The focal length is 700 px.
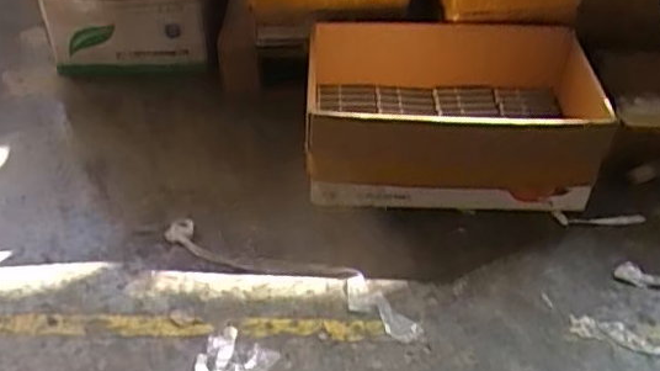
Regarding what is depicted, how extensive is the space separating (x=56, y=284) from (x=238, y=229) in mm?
339

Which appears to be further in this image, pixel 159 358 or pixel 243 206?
pixel 243 206

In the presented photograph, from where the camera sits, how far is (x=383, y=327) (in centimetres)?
119.9

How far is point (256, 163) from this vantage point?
1.518 metres

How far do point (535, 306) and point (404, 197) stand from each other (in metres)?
0.326

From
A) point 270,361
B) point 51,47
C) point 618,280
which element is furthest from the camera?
point 51,47

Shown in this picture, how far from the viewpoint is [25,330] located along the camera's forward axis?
1.195 metres

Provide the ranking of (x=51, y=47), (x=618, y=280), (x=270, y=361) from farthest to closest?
(x=51, y=47)
(x=618, y=280)
(x=270, y=361)

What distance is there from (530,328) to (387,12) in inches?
31.73

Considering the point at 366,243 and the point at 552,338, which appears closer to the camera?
the point at 552,338

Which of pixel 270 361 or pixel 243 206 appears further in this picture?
pixel 243 206

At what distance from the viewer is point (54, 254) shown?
1314mm

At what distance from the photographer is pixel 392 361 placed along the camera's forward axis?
115.0cm

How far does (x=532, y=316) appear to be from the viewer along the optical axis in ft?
4.023

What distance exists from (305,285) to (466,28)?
0.689 m

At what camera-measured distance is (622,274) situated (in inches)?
51.35

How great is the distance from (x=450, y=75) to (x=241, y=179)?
52.6 centimetres

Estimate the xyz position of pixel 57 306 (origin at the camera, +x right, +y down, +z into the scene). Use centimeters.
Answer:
(-47.9, 21.2, 122.2)

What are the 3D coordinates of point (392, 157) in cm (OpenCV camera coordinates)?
(11.9, -5.4, 133.1)

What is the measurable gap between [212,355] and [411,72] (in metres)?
0.779

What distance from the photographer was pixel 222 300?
1238mm

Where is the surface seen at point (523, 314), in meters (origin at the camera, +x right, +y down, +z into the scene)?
(0.343, 0.229, 1.229)

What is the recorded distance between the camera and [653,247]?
1352 millimetres
